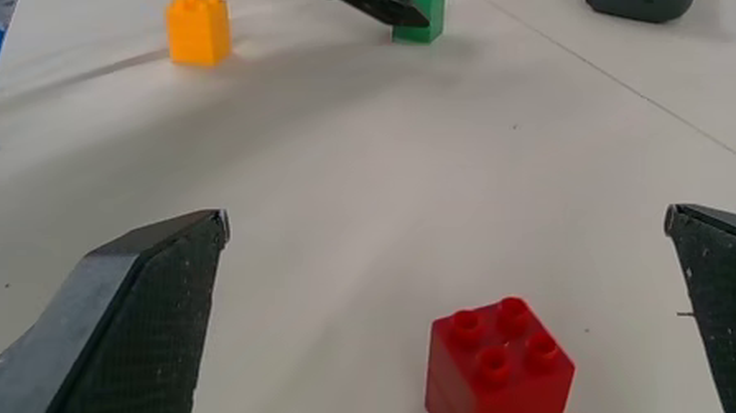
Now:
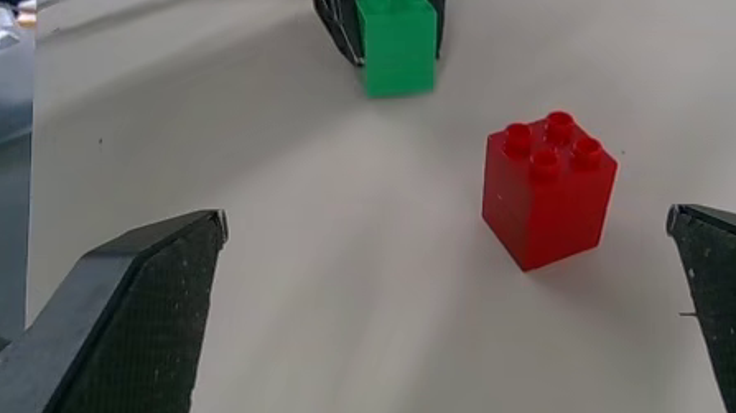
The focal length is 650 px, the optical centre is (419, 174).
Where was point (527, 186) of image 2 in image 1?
[472, 390]
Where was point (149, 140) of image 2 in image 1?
hidden
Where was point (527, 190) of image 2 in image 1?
[472, 394]
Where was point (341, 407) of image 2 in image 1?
out of view
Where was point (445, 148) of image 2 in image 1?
[392, 316]
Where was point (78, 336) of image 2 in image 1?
on the gripper
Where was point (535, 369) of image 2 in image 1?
out of view
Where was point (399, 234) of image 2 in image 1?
out of view
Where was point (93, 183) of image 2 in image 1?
out of view
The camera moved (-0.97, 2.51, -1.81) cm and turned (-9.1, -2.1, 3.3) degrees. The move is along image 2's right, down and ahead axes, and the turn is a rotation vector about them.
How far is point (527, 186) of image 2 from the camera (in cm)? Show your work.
Match in image 1: (472, 390)
Lens distortion: small
With the camera's turn undone = (472, 390) rotated by (9.1, 2.1, -3.3) degrees = (503, 277)
Shift in y = 277 - 186 = 91 px
Pixels from centre = 277 - 174 = 103 px
Depth = (focal length * move down - pixels from centre * move ahead) / shift = (650 * 2.51 - 103 * (-1.81)) / 91 = (1631.5 - (-186.43)) / 91 = 1817.93 / 91 = 20.0 cm
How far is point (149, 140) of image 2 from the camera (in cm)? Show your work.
Match in image 1: hidden, so can't triangulate
Depth ~ 27.4 cm
